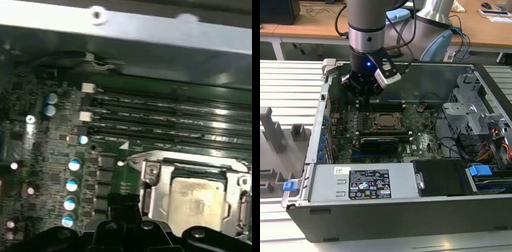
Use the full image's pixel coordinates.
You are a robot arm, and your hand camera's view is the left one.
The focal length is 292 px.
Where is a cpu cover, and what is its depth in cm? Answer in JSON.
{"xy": [152, 197], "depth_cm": 21.3}
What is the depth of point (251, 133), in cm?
21.7
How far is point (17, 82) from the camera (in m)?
0.221
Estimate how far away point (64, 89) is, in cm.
22.1
